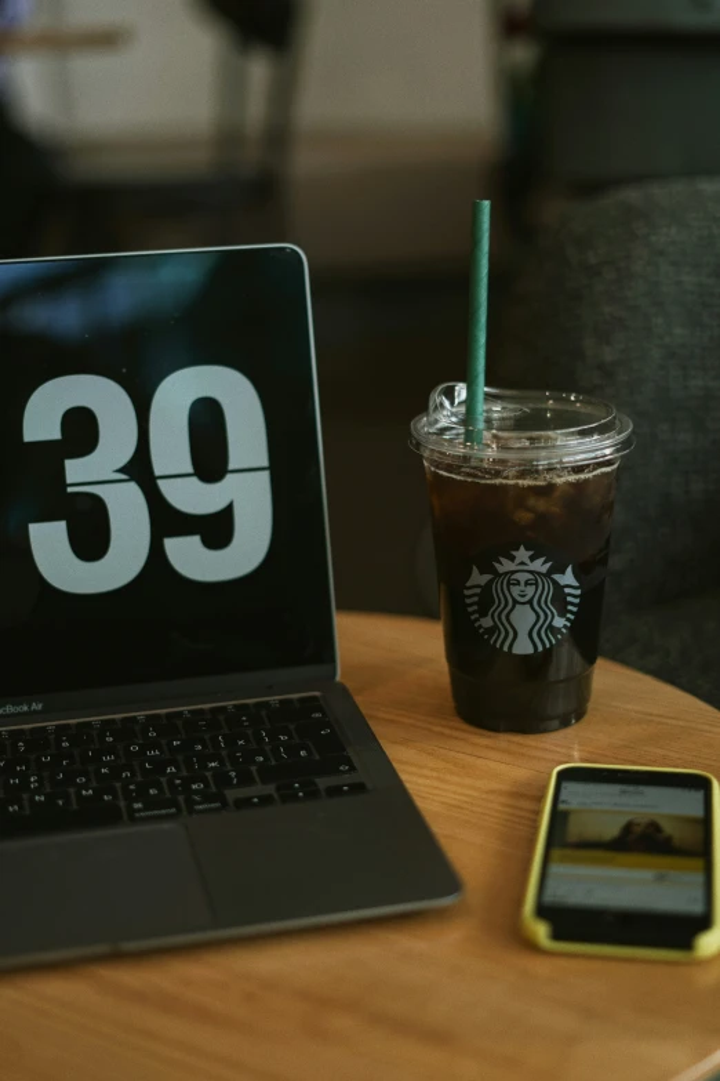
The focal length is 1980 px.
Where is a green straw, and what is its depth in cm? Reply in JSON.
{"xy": [476, 323], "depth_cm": 88.5}
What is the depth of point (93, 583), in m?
0.97
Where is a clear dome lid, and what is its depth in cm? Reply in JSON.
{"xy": [523, 430], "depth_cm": 95.2}
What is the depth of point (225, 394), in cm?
96.9
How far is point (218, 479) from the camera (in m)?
0.97
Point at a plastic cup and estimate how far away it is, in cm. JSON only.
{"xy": [522, 547], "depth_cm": 89.2}
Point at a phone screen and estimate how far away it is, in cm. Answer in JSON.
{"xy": [628, 858], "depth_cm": 79.7}
